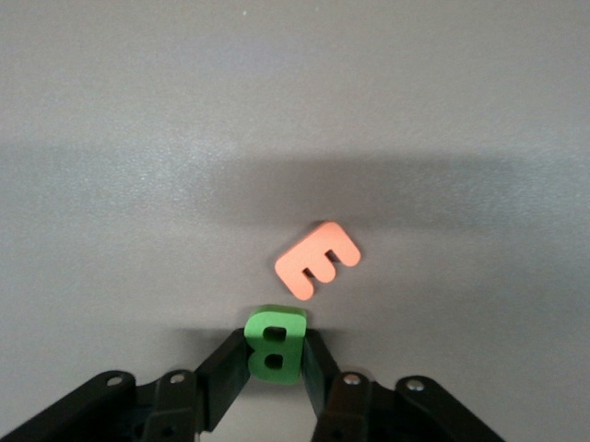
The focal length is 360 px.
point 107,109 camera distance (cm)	14.9
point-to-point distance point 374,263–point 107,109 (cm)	13.1
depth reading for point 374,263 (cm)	15.5
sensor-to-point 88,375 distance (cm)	16.1
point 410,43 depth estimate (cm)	14.5
